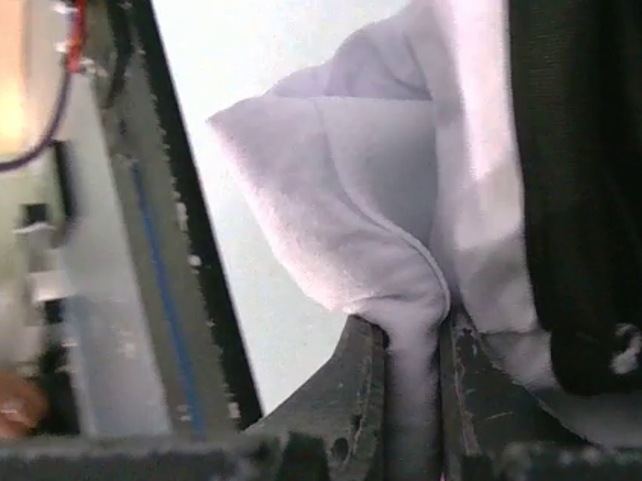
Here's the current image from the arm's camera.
Which is at less depth: the surface at (190, 170) or the surface at (125, 160)? Use a full sentence. -> Between the surface at (190, 170) and the surface at (125, 160), the one more in the foreground is the surface at (190, 170).
Which is at less depth: the surface at (287, 119) or the surface at (223, 378)? Use a full sentence. -> Between the surface at (287, 119) and the surface at (223, 378), the one more in the foreground is the surface at (287, 119).
Which is at less depth: the surface at (172, 396) or the surface at (405, 254)? Use a full sentence. -> Between the surface at (172, 396) and the surface at (405, 254), the one more in the foreground is the surface at (405, 254).
Checking: how far is the surface at (190, 170) from the surface at (172, 396)? No need to be exact. Use a full sentence. -> The Euclidean distance from the surface at (190, 170) to the surface at (172, 396) measures 14 cm.
